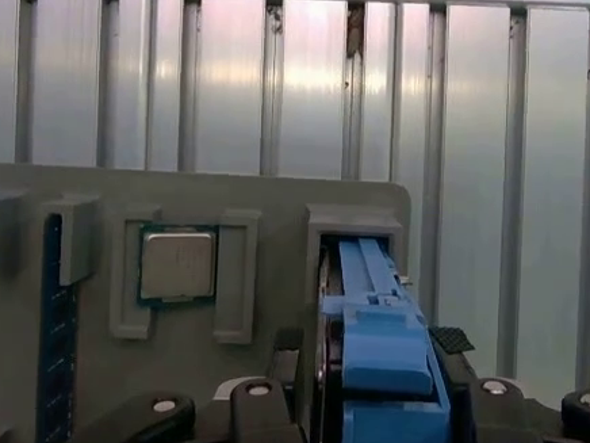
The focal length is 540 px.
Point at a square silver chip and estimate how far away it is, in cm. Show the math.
Position in the image: (179, 259)
Edge pixels: (141, 266), (214, 266)
Size in pixels = 214 - 141 = 73 px
True size: about 3.2 cm
Distance from the camera = focal length * true size / size in pixels = 540 * 3.2 / 73 = 23.7 cm
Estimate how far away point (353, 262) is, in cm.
18.6
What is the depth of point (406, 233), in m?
0.26
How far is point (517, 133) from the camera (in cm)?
26.6
